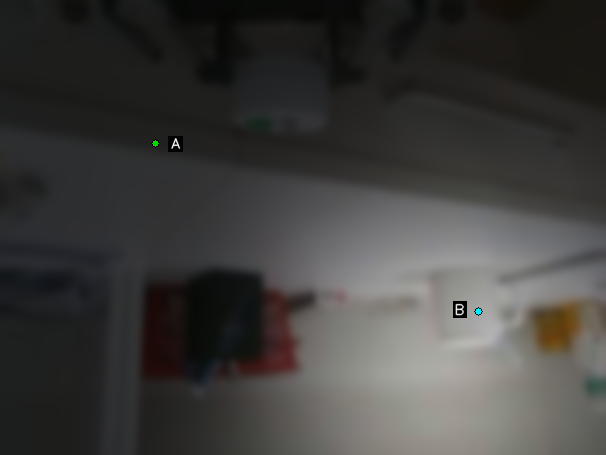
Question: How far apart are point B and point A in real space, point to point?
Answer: Roughly 51.5cm

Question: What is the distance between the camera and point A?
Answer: Roughly 35.7cm

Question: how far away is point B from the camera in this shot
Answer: Roughly 72.7cm

